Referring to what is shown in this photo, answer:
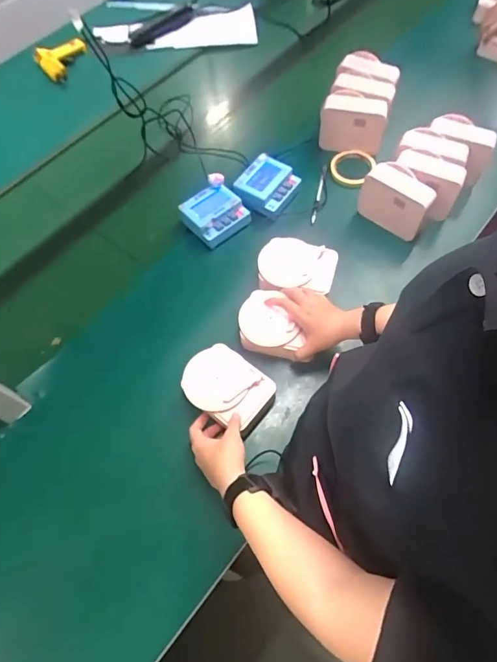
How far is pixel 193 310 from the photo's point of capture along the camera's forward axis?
0.803m

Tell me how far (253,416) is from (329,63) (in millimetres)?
1024

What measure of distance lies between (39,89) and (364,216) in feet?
3.314

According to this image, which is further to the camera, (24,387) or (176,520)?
(24,387)

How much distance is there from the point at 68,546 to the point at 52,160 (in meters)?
0.858

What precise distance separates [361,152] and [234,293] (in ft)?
1.345

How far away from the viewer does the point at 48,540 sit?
22.49 inches

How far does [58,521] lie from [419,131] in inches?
34.91

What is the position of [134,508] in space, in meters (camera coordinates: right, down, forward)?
(-0.166, 0.261, 0.609)

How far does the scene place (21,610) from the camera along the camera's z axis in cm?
54.5

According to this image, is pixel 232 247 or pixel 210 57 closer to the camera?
pixel 232 247

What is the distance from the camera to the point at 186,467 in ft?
2.109

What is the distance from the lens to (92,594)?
0.560m

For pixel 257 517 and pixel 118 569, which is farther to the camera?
pixel 118 569

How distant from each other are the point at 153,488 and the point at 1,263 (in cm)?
67.9

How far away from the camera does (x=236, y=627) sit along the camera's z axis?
107.2 centimetres

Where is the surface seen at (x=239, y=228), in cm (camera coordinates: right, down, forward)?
(-1.6, -19.6, 81.3)

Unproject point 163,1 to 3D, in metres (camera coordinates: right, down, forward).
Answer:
(-0.224, -0.880, 1.159)

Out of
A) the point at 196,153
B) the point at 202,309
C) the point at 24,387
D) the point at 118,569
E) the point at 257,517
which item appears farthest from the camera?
the point at 196,153

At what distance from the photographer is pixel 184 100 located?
1056 mm

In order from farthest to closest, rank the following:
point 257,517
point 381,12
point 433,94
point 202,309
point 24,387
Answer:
point 381,12 → point 433,94 → point 202,309 → point 24,387 → point 257,517

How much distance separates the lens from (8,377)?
0.755 meters

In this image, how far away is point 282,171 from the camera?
834mm
